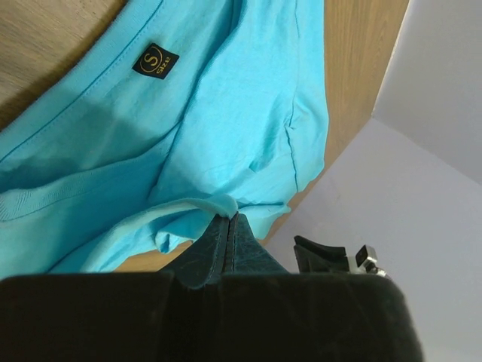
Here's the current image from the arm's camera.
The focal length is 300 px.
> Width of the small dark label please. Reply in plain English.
In reality, the small dark label is 0.016m wide.
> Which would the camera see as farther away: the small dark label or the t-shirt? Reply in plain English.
Of the small dark label and the t-shirt, the one sitting further away is the t-shirt.
